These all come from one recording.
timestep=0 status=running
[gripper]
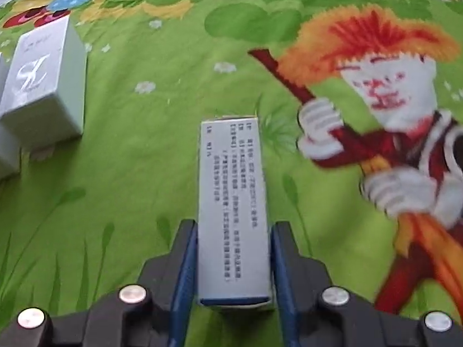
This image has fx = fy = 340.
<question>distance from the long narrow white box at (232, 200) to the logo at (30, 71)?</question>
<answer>about 145 millimeters</answer>
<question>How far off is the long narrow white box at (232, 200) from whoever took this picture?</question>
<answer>about 114 millimeters</answer>
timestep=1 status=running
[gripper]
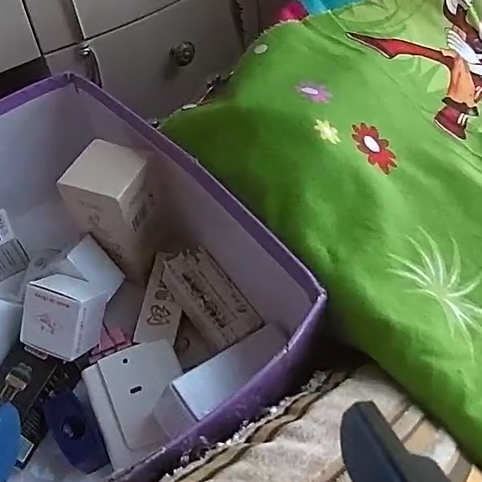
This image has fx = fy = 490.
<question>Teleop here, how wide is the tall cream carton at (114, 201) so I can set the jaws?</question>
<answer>about 83 millimeters</answer>
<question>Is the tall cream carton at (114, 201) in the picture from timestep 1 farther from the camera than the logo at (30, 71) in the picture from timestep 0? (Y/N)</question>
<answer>Y</answer>
